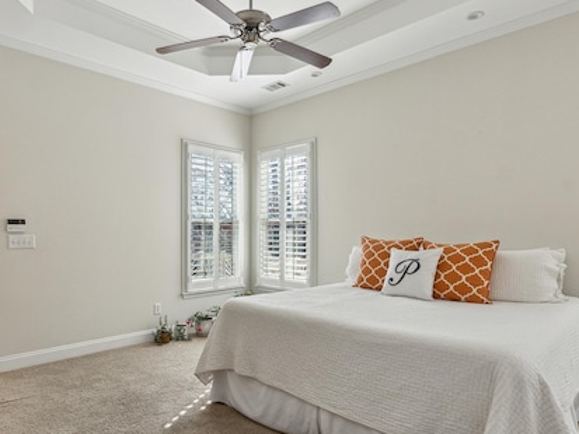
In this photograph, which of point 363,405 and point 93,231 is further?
point 93,231

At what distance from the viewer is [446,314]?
248 centimetres

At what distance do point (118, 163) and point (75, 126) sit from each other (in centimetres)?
53

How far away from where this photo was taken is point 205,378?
2.75 meters

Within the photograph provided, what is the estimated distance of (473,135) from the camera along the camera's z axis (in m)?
3.66

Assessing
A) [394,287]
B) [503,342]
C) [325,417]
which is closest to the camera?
[503,342]

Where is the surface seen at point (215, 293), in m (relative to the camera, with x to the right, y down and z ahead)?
(-0.92, 0.93, 4.98)

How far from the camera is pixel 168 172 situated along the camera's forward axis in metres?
4.57

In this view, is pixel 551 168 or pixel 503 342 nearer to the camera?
pixel 503 342

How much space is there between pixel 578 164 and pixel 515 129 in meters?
0.52

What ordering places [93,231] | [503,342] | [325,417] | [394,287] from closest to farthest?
[503,342] → [325,417] → [394,287] → [93,231]

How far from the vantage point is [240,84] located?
4581 millimetres

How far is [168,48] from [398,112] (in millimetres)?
2354

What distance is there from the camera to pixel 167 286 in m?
4.51

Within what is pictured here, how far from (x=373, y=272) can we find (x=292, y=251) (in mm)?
1664

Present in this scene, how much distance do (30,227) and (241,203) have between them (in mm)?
2543

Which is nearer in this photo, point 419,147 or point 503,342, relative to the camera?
point 503,342

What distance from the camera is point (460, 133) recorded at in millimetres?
3735

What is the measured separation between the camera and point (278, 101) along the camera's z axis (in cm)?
513

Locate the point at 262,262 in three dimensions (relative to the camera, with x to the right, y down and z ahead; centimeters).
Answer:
(-36, 59, 529)

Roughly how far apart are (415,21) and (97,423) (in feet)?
11.8

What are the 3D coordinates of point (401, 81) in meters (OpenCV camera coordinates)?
(1.06, -1.29, 4.12)

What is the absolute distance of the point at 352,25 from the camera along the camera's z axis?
3.63 m
